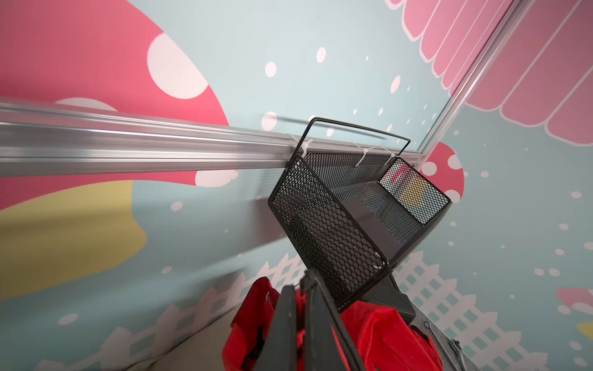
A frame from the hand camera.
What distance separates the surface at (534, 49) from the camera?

553 millimeters

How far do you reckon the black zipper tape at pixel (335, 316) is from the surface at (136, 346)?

377 millimeters

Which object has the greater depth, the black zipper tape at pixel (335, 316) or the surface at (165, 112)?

the surface at (165, 112)

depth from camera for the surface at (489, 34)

588 millimeters

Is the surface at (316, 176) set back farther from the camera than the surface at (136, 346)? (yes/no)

no

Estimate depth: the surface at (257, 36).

190 millimeters

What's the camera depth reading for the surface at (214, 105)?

195 millimeters

